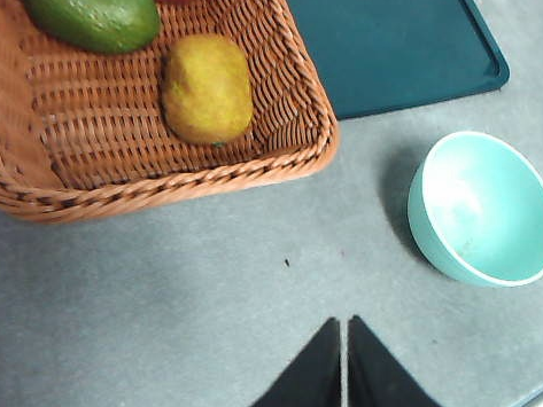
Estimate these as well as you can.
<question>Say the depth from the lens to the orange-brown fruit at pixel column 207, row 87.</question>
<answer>31.3 cm</answer>
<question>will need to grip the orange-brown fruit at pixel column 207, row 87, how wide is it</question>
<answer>5.4 cm</answer>
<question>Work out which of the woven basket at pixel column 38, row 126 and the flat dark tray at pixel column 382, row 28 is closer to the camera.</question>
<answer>the woven basket</answer>
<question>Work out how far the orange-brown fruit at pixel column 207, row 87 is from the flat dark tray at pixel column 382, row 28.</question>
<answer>22.2 cm</answer>
